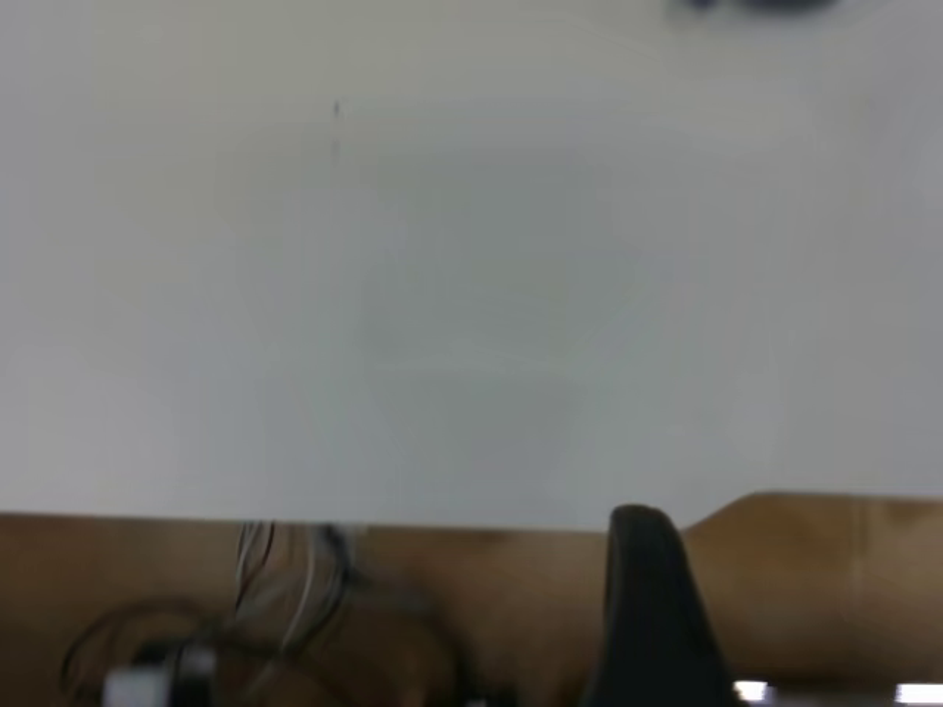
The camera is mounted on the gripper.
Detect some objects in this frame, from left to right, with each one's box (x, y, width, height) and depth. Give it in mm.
- black cable: [59, 597, 150, 103]; 1317 mm
- black cable: [352, 569, 142, 137]; 1309 mm

